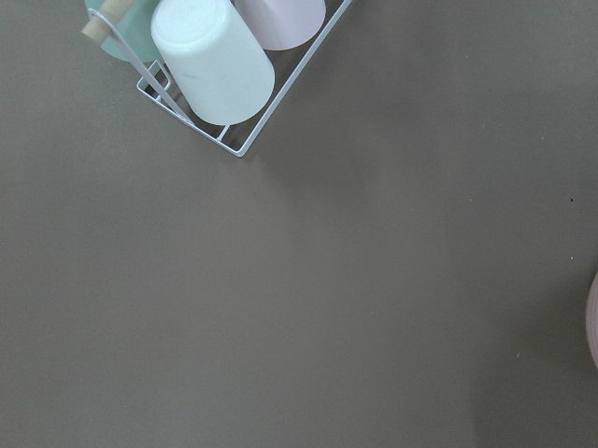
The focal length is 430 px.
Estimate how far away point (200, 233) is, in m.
0.428
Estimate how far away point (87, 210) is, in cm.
44.1
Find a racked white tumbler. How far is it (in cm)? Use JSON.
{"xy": [220, 69], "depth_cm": 30.0}
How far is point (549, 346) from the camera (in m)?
0.386
